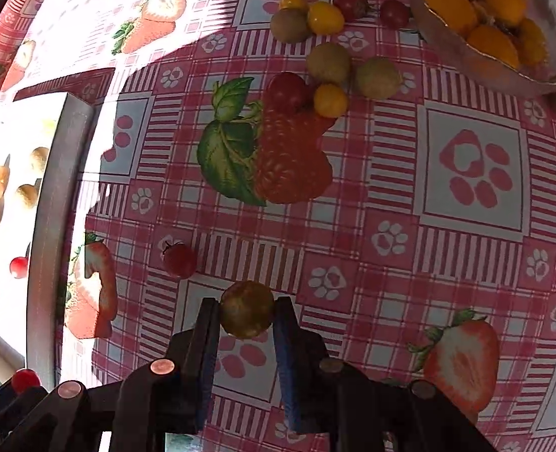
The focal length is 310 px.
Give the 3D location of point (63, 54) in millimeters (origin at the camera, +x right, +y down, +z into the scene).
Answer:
(-233, -196, 244)

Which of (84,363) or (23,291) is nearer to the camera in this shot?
(84,363)

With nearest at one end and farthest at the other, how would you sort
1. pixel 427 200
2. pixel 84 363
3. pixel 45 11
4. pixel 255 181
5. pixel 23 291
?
pixel 427 200
pixel 255 181
pixel 84 363
pixel 23 291
pixel 45 11

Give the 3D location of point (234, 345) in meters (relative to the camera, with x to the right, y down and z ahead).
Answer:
(-0.025, 0.070, 0.171)

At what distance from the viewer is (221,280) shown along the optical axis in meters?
0.176

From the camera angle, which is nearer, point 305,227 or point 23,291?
point 305,227

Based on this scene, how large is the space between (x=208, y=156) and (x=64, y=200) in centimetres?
13.0

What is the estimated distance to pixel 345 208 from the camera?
6.44 inches

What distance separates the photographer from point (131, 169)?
0.655 feet

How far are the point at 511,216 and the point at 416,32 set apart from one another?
128 millimetres

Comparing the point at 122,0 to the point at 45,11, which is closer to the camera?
the point at 122,0

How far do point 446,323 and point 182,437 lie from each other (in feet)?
0.608

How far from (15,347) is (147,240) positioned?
0.223 metres

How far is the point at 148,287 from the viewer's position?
188mm

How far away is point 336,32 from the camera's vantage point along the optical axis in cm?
16.8

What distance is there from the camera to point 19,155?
23.8 centimetres

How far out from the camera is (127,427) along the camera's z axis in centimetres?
4.9

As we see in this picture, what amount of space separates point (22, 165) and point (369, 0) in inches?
13.71

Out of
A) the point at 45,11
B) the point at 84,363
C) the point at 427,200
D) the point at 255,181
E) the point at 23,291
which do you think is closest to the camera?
the point at 427,200

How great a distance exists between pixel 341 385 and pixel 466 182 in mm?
134

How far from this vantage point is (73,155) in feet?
0.669

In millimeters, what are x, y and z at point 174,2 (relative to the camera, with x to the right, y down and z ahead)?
(-84, -198, 209)

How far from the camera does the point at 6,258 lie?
22.9 centimetres
